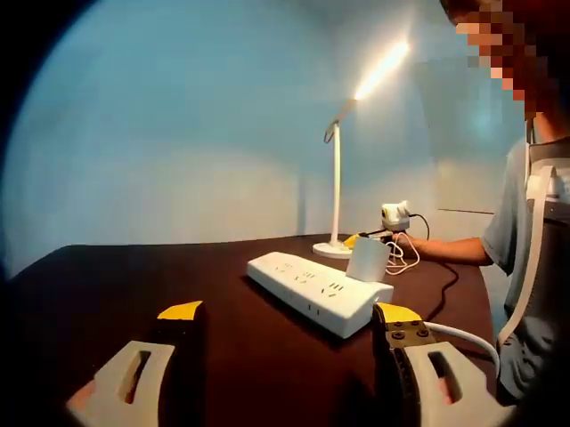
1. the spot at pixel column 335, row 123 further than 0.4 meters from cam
yes
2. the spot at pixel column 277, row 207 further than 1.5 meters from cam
no
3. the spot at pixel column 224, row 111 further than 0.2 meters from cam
yes
